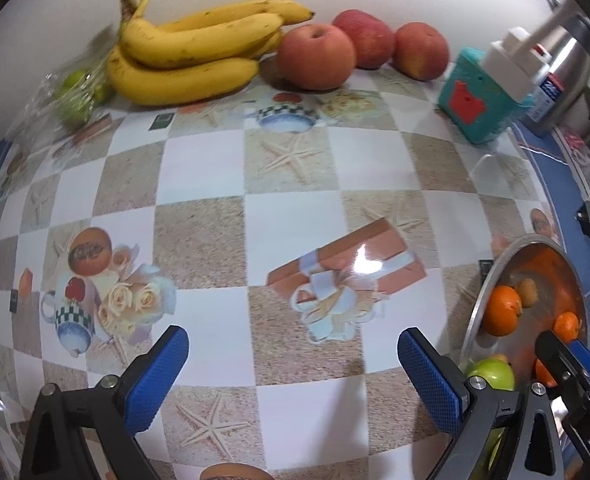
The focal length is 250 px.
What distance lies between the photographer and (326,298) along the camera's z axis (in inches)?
5.90

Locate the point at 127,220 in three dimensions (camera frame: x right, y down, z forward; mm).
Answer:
(-125, -16, 159)

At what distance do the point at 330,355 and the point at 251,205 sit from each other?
4.27 inches

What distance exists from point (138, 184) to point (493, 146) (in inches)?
14.36

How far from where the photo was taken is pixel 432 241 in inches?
6.51

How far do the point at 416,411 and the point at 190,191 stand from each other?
0.724 feet

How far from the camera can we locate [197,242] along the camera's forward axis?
0.157 m

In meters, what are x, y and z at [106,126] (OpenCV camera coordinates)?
(-0.199, -0.124, 0.193)

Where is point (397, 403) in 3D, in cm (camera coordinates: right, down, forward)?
(6.8, 10.5, 12.9)

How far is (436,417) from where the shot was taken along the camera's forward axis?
62 millimetres

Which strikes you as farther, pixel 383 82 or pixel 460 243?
pixel 383 82

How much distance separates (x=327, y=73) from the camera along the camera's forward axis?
0.183 m

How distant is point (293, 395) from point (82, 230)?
0.672 feet

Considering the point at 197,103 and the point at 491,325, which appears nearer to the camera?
the point at 491,325

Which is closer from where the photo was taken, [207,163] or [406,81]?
[207,163]

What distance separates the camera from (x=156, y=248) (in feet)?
0.504

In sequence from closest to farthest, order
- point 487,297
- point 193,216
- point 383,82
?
point 487,297 < point 193,216 < point 383,82

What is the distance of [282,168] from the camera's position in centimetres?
17.7

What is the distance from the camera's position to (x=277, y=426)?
122 mm

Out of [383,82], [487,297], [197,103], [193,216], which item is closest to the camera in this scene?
[487,297]

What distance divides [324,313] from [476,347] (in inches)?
4.93

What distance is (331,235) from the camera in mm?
163

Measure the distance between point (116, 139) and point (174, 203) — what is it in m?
0.113
